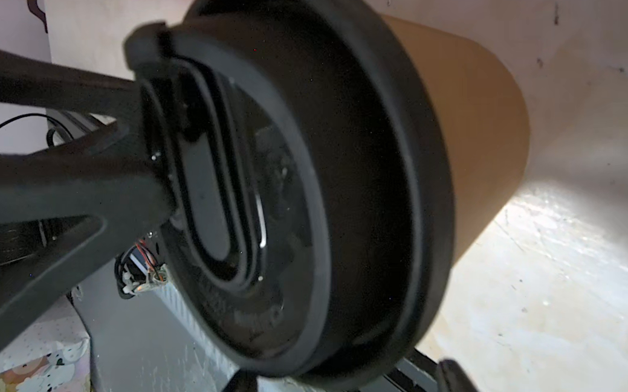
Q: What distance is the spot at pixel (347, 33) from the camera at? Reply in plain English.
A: Looking through the camera, the spot at pixel (347, 33) is about 0.067 meters away.
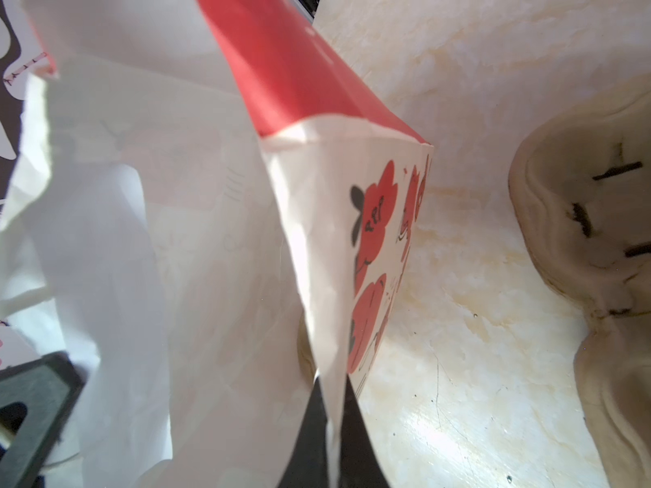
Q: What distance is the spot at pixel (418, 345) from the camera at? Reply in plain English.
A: Looking through the camera, the spot at pixel (418, 345) is about 0.303 meters away.
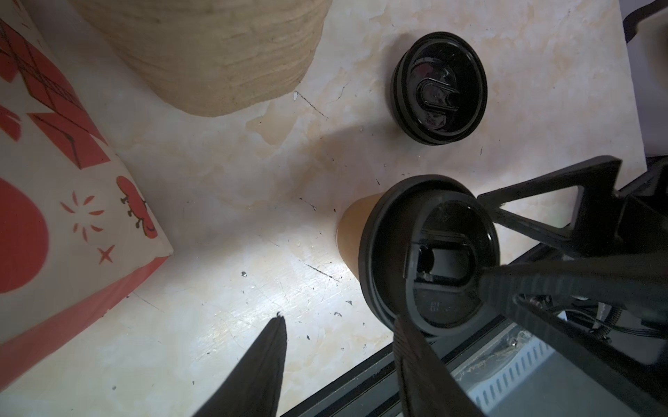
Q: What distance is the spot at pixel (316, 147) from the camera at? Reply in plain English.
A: Looking through the camera, the spot at pixel (316, 147) is about 0.207 meters away.
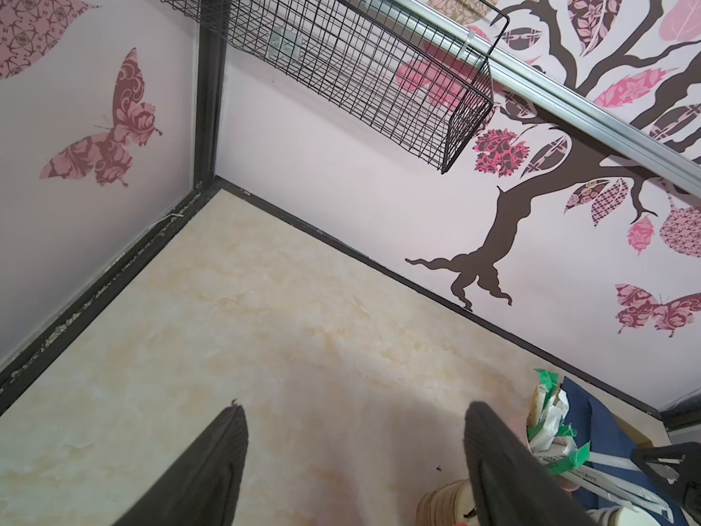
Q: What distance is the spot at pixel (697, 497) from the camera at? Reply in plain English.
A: Looking through the camera, the spot at pixel (697, 497) is about 0.338 meters away.
